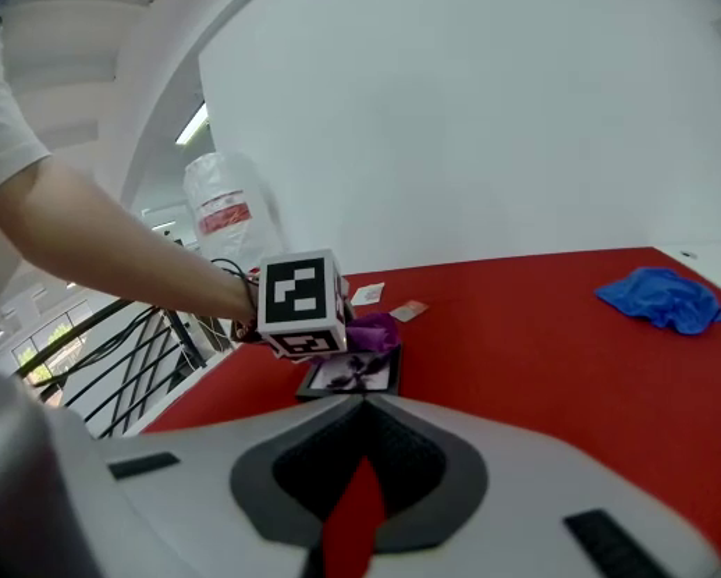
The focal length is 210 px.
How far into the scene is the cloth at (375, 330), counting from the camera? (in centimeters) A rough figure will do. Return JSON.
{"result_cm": 29}
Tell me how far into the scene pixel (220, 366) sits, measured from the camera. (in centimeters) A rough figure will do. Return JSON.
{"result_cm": 43}
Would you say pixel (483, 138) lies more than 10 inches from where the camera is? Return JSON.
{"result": true}
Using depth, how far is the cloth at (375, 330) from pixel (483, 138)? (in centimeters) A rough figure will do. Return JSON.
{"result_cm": 58}
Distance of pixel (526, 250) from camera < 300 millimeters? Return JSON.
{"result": false}
